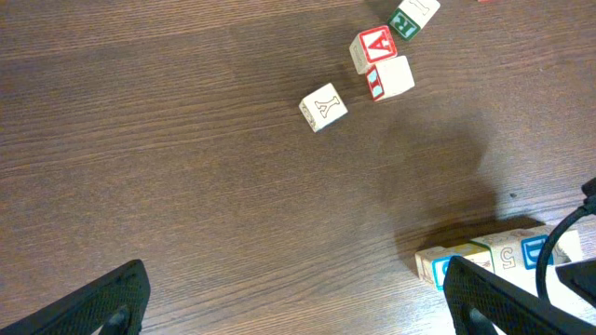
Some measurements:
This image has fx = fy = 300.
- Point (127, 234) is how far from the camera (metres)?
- around 0.27 m
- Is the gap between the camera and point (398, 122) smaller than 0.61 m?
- yes
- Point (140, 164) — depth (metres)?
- around 0.28 m
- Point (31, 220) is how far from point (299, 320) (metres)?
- around 0.26 m
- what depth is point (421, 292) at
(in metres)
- around 0.30 m
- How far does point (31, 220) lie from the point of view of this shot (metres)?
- around 0.27 m
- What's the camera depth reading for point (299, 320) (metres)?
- around 0.29 m
